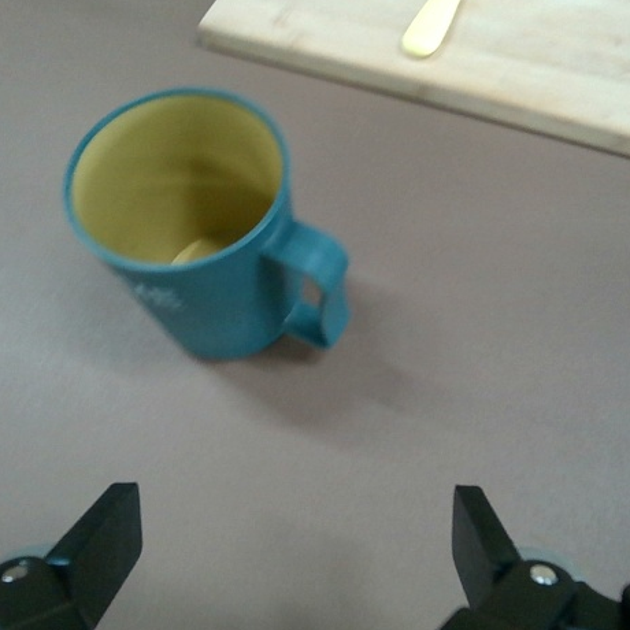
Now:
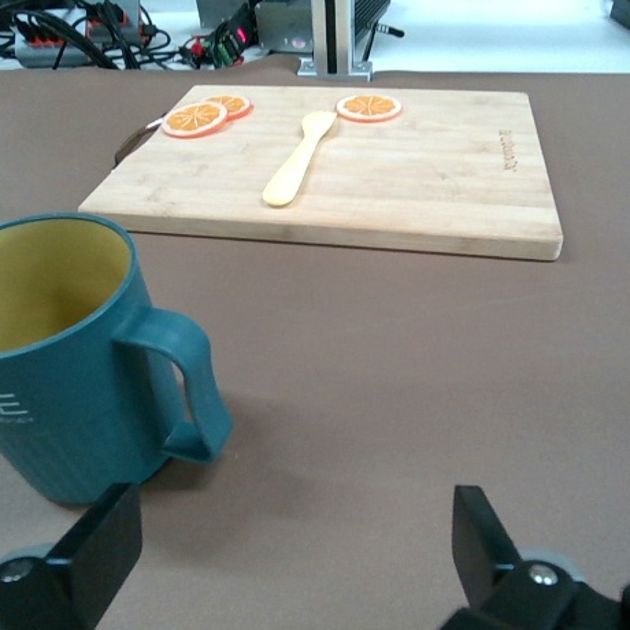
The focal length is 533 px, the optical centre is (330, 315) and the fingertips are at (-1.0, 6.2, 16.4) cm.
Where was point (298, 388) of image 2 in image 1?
[411, 281]
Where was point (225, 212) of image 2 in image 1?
[358, 56]
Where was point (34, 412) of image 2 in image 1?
[187, 304]
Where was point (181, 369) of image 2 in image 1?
[319, 285]
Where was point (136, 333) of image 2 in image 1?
[282, 250]
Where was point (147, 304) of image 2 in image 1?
[293, 219]
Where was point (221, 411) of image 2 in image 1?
[342, 310]
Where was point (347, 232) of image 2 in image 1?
[489, 104]
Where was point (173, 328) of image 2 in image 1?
[317, 247]
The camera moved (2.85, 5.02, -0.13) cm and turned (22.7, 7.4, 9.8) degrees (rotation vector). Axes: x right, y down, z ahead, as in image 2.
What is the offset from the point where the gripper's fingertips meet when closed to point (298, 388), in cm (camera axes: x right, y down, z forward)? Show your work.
Same point in image 1: (411, 281)
Lens distortion: small
Without the rotation = (411, 281) rotated by (-22.7, -7.4, -9.8) degrees = (355, 489)
Parallax in y = 489 - 388 = 101 px
Pixels from centre = 489 - 315 = 174 px
Depth = (focal length * move down - pixels from centre * move ahead) / parallax = (533 * 5.02 - 174 * (-0.13)) / 101 = (2675.66 - (-22.62)) / 101 = 2698.28 / 101 = 26.7 cm
Right of the camera = (x - centre x) * depth / focal length = (298 - 330) * 26.7 / 533 = -1.6 cm
Down from the camera = (y - centre y) * depth / focal length = (388 - 315) * 26.7 / 533 = 3.7 cm
From the fingertips = (right, down, depth) - fingertips = (-1.6, 3.7, 26.7) - (-1.0, 6.2, 16.4) = (-0.6, -2.5, 10.3) cm
Between the fingers? no
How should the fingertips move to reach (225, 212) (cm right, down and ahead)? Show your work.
Same point in image 1: (358, 56)
Lens distortion: small
Without the rotation = (358, 56) rotated by (-22.7, -7.4, -9.8) degrees = (266, 288)
Parallax in y = 288 - 212 = 76 px
Pixels from centre = 288 - 315 = -27 px
Depth = (focal length * move down - pixels from centre * move ahead) / parallax = (533 * 5.02 - (-27) * (-0.13)) / 76 = (2675.66 - 3.51) / 76 = 2672.15 / 76 = 35.2 cm
Right of the camera = (x - centre x) * depth / focal length = (225 - 330) * 35.2 / 533 = -6.9 cm
Down from the camera = (y - centre y) * depth / focal length = (212 - 315) * 35.2 / 533 = -6.8 cm
From the fingertips = (right, down, depth) - fingertips = (-6.9, -6.8, 35.2) - (-1.0, 6.2, 16.4) = (-5.9, -13.0, 18.8) cm
Between the fingers? no
